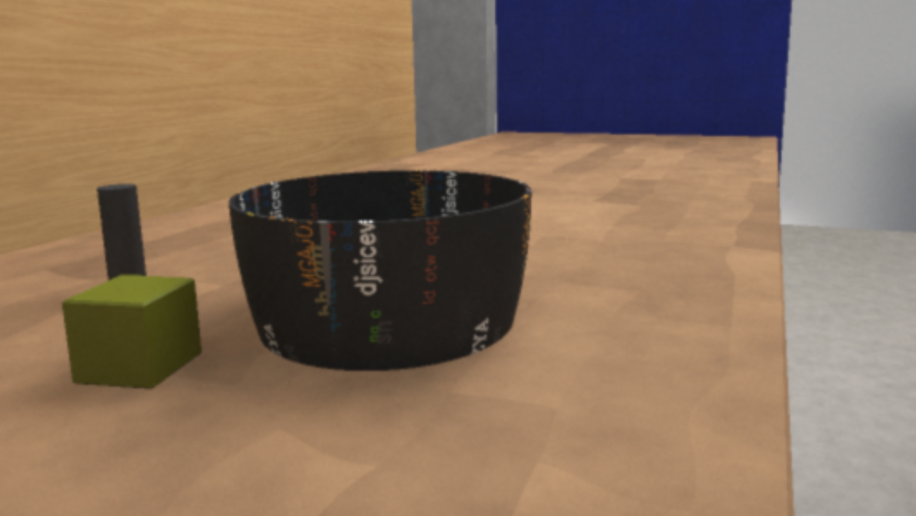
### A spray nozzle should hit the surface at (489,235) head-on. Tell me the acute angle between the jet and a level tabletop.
3°

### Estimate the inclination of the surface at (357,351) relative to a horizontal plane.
77°

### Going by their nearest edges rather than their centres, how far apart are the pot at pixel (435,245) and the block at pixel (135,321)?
0.8 inches

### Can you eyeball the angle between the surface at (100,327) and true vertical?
0°

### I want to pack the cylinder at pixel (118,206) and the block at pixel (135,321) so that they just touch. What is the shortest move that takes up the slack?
3.8 inches

